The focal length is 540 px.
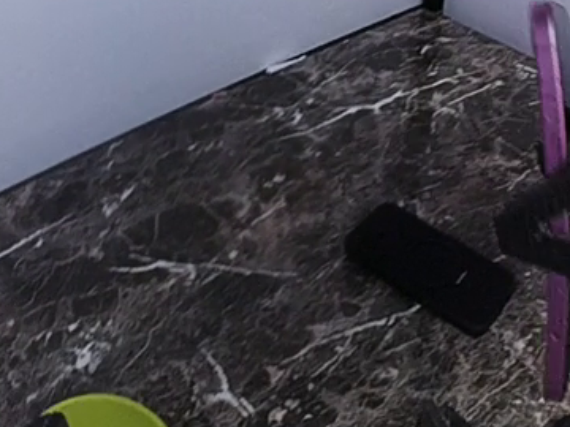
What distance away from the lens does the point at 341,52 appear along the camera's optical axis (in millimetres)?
742

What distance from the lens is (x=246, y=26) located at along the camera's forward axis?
67.4 centimetres

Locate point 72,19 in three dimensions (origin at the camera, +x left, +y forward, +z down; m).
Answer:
(0.224, 0.517, -0.203)

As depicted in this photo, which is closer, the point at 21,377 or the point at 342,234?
the point at 21,377

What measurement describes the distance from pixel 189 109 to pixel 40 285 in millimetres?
291

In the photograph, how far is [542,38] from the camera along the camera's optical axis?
15.0cm

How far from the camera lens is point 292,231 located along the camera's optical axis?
0.508 metres

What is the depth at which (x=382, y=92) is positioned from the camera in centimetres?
66.7

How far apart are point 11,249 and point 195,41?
33.0 centimetres

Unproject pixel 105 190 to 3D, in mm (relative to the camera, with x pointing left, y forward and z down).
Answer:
(189, 551, -22)

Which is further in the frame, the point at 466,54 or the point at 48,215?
the point at 466,54

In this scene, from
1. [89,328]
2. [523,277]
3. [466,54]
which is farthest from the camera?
[466,54]

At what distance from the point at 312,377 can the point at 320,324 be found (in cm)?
4.8

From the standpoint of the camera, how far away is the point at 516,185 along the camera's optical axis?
544 mm

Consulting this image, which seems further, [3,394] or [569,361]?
[3,394]

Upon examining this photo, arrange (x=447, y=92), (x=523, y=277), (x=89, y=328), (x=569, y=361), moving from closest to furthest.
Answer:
(x=569, y=361)
(x=89, y=328)
(x=523, y=277)
(x=447, y=92)

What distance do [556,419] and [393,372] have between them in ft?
0.448

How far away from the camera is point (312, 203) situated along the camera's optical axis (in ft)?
1.755

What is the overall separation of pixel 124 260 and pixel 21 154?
0.202 metres

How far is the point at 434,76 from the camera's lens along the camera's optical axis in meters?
0.692

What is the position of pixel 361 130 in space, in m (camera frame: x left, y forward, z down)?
(-0.088, 0.612, -0.094)

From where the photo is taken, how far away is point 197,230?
0.512 meters

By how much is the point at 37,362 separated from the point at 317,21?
1.921 feet
